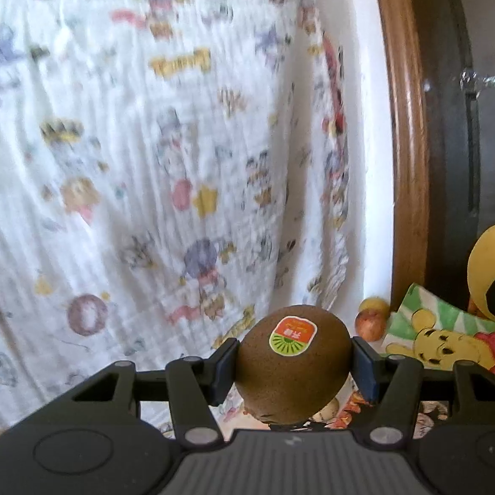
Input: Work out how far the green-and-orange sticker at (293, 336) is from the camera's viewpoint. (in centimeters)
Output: Close to 13 centimeters.
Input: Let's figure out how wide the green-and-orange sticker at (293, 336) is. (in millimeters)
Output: Something like 16 millimeters.
